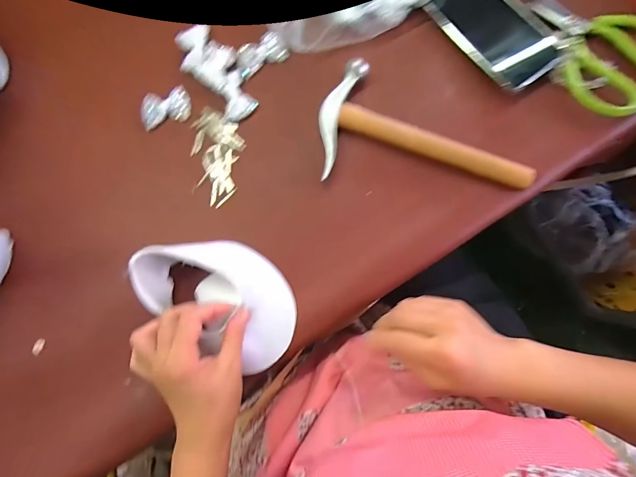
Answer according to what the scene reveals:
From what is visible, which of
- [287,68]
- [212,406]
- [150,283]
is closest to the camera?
[212,406]

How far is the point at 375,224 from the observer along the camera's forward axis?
392mm

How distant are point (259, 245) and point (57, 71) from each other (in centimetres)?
38.3

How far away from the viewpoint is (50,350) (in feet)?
1.334

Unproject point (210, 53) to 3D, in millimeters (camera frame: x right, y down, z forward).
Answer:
(-130, -224, 412)

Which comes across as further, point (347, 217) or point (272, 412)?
point (272, 412)

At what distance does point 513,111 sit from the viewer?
39.0 centimetres

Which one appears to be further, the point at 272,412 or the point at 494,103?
the point at 272,412

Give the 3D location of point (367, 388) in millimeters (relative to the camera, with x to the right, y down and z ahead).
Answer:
(58, 175, 400)

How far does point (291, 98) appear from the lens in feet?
1.349

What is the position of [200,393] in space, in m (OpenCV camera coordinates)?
(-0.107, 0.141, 0.311)

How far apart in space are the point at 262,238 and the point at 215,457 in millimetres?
221

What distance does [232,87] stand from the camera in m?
0.410

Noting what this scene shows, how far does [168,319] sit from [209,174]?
0.175m

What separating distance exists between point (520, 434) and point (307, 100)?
15.03 inches

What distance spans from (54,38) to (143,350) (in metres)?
0.438

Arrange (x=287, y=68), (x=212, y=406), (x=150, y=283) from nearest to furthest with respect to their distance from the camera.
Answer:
(x=212, y=406), (x=150, y=283), (x=287, y=68)

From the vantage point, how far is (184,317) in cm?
33.5

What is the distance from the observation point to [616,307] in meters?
0.894

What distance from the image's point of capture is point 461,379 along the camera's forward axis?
0.307m

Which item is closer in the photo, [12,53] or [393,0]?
[393,0]

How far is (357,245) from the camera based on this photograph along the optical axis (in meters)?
0.391

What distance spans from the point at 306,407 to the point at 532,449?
0.814ft
